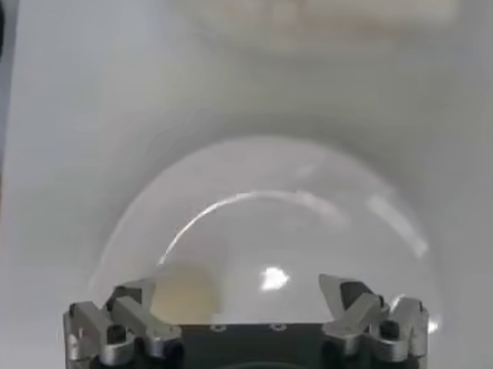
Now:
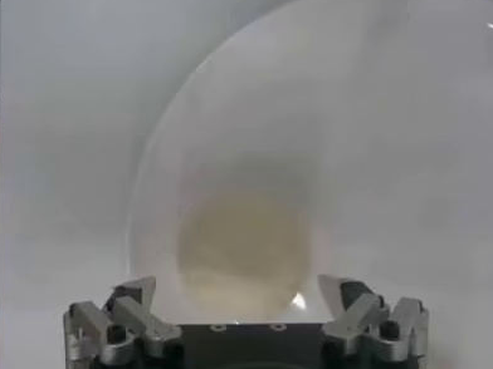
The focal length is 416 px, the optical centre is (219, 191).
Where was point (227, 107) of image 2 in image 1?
[165, 211]
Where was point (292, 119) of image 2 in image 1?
[210, 220]
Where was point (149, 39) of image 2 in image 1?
[113, 161]
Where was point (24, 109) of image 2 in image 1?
[19, 207]
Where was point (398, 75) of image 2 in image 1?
[280, 193]
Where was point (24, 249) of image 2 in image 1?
[12, 309]
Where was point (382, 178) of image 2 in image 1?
[272, 261]
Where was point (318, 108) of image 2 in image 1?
[228, 213]
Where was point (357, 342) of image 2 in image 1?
on the gripper
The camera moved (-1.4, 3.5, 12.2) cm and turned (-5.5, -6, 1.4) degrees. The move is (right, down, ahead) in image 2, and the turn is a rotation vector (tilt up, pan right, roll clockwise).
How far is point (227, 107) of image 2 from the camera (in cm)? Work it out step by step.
Match in image 1: (165, 211)
Lens distortion: small
Corrected for the turn = (165, 211) rotated by (5.5, 6, -1.4) degrees = (209, 172)
Parallax in y = 172 - 107 = 65 px
Pixels from centre = 172 - 191 = -19 px
Depth = (focal length · move down - pixels from centre · move ahead) / parallax = (416 · 3.5 - (-19) · 12.2) / 65 = (1456 - (-231.8)) / 65 = 1687.8 / 65 = 26.0 cm
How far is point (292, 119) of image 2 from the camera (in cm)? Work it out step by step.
Match in image 1: (210, 220)
Lens distortion: small
Corrected for the turn = (210, 220) rotated by (5.5, 6, -1.4) degrees = (254, 180)
Parallax in y = 180 - 119 = 61 px
Pixels from centre = 180 - 191 = -11 px
Depth = (focal length · move down - pixels from centre · move ahead) / parallax = (416 · 3.5 - (-11) · 12.2) / 61 = (1456 - (-134.2)) / 61 = 1590.2 / 61 = 26.1 cm
